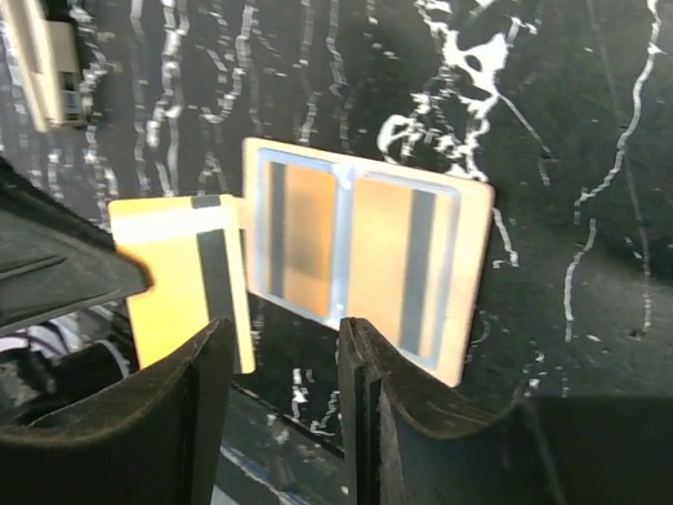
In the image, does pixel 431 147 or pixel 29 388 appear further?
pixel 29 388

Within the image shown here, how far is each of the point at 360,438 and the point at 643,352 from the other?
0.16 m

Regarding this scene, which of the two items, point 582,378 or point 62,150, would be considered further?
point 62,150

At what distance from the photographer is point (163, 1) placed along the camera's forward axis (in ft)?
1.10

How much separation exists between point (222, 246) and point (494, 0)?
14.8 centimetres

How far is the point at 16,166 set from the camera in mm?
583

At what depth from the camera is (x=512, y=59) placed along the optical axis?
0.682 ft

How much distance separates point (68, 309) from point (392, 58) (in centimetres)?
18.5

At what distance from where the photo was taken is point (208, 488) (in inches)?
4.02

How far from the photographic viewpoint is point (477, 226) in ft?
0.75

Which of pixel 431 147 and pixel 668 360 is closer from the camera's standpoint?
pixel 668 360

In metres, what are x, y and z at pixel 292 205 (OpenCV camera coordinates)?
(-0.026, -0.027, 0.297)

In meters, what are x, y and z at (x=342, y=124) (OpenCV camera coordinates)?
(0.003, -0.067, 0.268)

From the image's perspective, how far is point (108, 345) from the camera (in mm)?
491

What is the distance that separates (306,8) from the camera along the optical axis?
10.42 inches

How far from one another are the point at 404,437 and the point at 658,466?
3.2 cm

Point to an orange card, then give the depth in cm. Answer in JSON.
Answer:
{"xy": [178, 282], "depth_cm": 21.5}

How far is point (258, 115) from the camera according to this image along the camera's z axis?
0.30m
